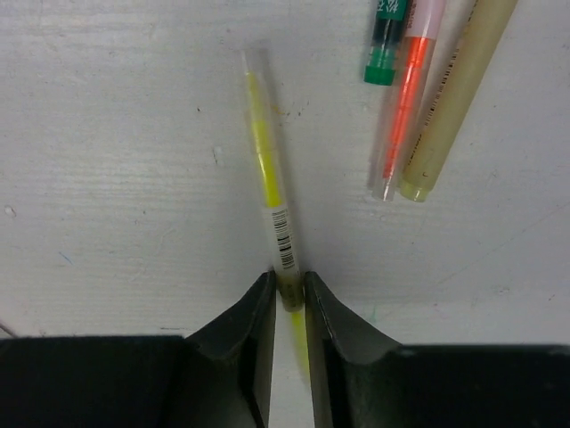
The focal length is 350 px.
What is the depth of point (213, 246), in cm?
14.5
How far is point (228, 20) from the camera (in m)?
0.110
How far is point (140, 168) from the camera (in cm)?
13.1
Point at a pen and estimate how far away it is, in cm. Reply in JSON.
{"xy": [490, 17], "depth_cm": 10.4}
